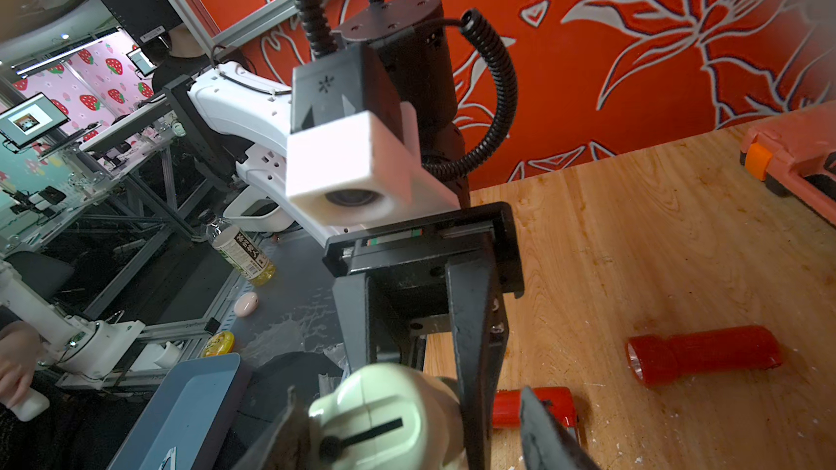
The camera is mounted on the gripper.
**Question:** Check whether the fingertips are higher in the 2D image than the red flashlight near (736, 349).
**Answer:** Nope.

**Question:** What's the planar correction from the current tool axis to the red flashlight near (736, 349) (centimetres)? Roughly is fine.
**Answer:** 31 cm right, 15 cm down.

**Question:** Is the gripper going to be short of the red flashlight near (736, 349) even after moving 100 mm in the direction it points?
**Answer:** Yep.

